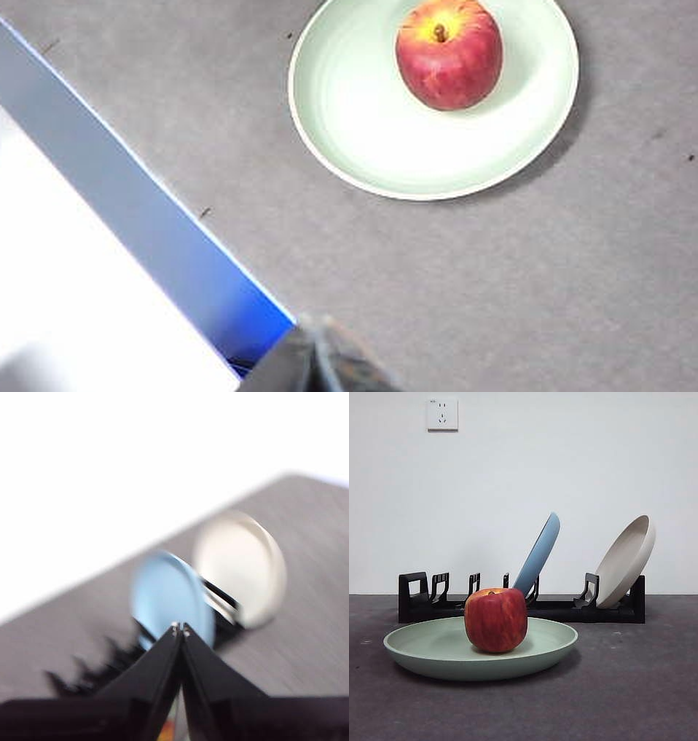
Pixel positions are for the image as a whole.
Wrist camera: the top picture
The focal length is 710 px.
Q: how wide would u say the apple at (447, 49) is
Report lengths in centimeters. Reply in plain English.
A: In reality, the apple at (447, 49) is 7.5 cm wide.
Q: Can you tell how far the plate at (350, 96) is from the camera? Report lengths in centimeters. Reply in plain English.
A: Measured from the camera, the plate at (350, 96) is 52.7 cm away.
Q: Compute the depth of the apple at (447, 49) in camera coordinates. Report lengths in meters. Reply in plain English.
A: The camera is separated from the apple at (447, 49) by 0.447 m.
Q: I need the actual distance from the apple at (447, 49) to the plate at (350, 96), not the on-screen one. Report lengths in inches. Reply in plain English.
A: Straight-line distance, the apple at (447, 49) to the plate at (350, 96): 4.0 in.
